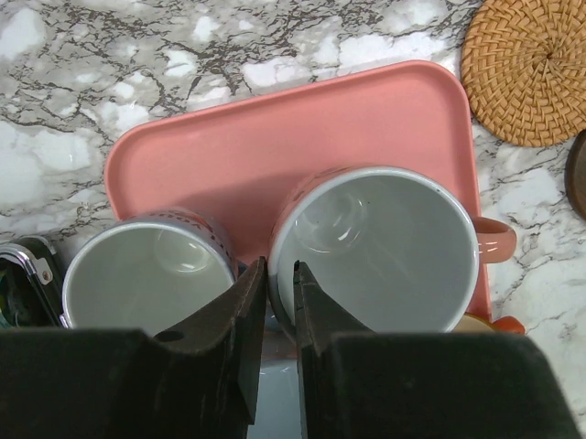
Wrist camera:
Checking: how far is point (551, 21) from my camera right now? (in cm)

Roughly 21.5 centimeters.

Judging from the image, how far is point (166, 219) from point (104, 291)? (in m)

Roughly 0.053 meters.

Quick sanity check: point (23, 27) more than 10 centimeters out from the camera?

Yes.

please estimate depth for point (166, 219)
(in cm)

Roughly 14.0 centimeters.

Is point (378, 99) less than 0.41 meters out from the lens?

Yes.

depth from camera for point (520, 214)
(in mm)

Roughly 248 millimeters.

